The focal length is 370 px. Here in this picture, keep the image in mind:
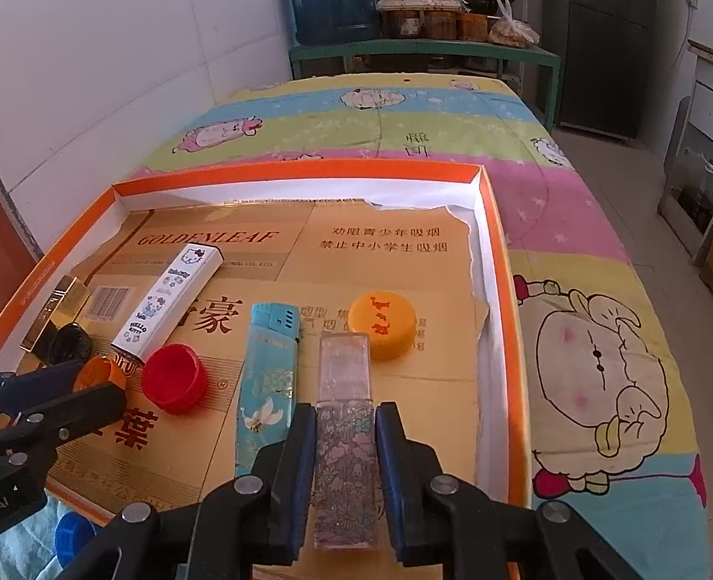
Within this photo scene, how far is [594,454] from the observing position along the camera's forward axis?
0.117 metres

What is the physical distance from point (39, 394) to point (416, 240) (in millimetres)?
221

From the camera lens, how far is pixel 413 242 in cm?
21.1

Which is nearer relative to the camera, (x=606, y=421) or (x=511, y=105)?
(x=606, y=421)

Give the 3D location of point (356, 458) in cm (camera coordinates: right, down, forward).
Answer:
(0.0, 5.2, 10.7)

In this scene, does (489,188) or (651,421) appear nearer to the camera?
(651,421)

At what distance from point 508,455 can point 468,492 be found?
42 mm

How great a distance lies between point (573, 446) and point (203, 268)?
0.655ft

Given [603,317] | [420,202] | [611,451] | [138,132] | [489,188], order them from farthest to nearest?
[138,132] → [420,202] → [489,188] → [603,317] → [611,451]

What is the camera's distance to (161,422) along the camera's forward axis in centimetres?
14.2

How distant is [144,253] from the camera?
0.231 meters

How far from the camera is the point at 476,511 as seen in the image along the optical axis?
65 millimetres

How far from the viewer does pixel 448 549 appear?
59 mm

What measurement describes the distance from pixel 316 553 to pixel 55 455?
0.345ft

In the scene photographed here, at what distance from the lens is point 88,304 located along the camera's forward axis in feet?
0.649

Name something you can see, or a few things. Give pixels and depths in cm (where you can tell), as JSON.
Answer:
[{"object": "clear floral lighter", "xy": [343, 434]}, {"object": "teal lighter", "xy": [268, 379], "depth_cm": 13.9}]

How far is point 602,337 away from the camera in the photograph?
15.7 cm

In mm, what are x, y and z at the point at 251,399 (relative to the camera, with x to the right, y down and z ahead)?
(-40, 41, 133)
